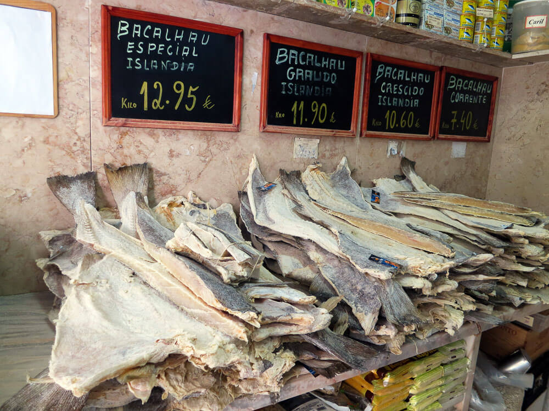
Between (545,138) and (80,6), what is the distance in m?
2.95

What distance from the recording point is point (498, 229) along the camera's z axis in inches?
63.5

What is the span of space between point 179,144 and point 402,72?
150 centimetres

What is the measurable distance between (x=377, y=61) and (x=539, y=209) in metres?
1.66

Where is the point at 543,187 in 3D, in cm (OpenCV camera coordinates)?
(193, -13, 267)

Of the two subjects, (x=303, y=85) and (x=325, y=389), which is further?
(x=303, y=85)

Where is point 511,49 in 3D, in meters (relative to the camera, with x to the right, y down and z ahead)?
(1.61, -1.06, 2.51)

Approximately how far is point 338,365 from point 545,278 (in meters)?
1.27

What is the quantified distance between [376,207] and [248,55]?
1.02 m

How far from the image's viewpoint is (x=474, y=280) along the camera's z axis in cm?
145

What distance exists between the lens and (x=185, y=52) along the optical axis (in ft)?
5.44

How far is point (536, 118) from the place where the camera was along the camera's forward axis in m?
2.68

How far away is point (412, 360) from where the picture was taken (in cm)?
161

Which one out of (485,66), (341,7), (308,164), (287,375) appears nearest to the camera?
(287,375)

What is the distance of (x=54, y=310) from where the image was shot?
134 centimetres

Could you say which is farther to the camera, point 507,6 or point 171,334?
point 507,6

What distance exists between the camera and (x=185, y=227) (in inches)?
46.7

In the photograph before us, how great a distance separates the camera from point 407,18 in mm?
2031

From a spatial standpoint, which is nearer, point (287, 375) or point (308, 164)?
point (287, 375)

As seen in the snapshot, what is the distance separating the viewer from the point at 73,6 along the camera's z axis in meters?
1.44

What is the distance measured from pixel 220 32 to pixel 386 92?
1116mm

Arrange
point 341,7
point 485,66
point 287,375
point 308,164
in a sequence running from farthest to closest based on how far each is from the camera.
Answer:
point 485,66 → point 308,164 → point 341,7 → point 287,375

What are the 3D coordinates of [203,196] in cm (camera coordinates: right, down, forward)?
(-36, -5, 187)
